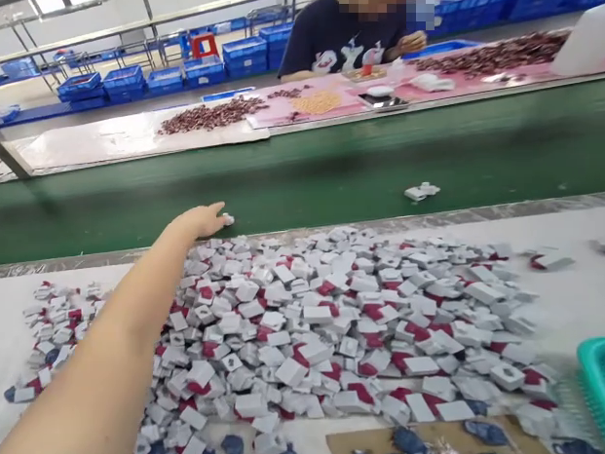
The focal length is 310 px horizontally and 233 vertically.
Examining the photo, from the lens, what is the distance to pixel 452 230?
54.0 cm

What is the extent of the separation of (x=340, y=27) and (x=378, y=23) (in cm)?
12.0

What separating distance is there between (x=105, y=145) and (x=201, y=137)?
12.28 inches

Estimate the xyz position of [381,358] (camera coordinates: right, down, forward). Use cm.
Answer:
(6.3, 16.3, 35.4)

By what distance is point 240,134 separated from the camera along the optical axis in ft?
2.594

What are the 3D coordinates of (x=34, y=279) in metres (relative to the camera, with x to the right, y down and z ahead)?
(-0.418, 0.122, 0.389)

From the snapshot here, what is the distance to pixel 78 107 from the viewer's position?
2.879 m

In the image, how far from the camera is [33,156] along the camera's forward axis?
0.729 m

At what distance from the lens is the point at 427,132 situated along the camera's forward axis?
31.79 inches

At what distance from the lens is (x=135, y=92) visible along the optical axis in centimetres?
310.3

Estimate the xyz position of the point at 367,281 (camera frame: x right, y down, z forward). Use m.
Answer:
(0.061, 0.078, 0.399)

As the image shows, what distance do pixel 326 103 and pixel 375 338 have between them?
2.666 feet

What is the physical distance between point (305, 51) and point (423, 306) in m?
1.175

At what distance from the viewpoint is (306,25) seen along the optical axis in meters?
1.094

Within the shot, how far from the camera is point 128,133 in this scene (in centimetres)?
83.9

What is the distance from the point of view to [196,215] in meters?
0.388
